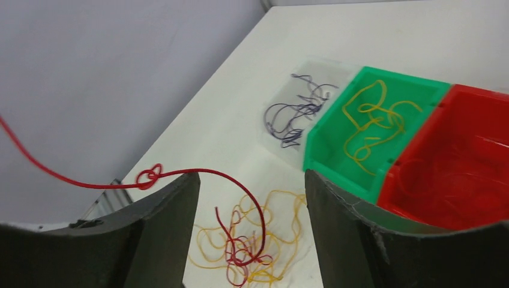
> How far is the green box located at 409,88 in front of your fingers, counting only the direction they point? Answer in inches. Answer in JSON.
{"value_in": 7.6}
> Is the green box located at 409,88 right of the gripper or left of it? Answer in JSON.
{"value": "right"}
